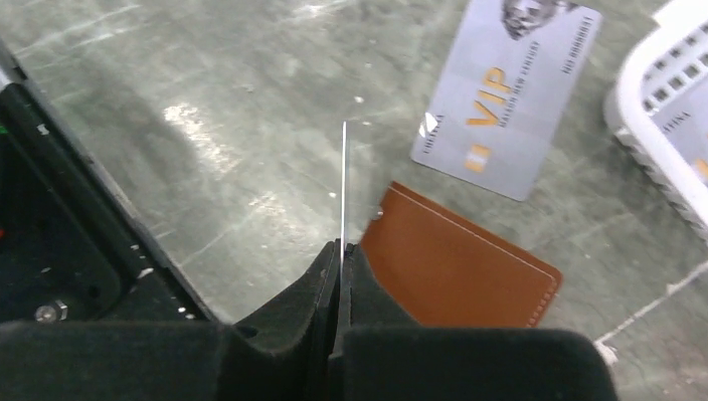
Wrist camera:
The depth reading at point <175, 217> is 0.211m.
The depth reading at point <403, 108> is 0.193m.
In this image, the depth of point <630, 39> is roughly 0.179m.
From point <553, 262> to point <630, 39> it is 0.099m.
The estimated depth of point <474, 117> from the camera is 0.189m.
